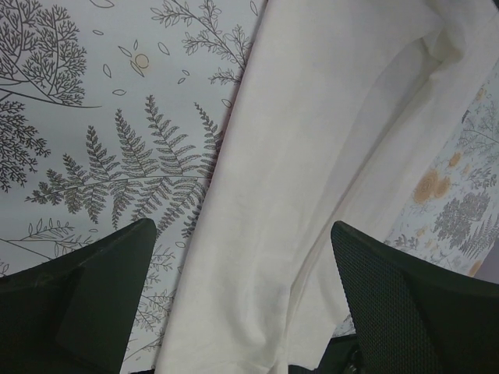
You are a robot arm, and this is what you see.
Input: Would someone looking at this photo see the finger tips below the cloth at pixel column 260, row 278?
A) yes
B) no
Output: B) no
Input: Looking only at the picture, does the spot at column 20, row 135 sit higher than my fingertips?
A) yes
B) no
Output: A) yes
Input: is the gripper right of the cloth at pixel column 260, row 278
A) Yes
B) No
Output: B) No
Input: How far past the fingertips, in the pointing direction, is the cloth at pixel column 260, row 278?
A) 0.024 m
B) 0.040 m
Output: B) 0.040 m
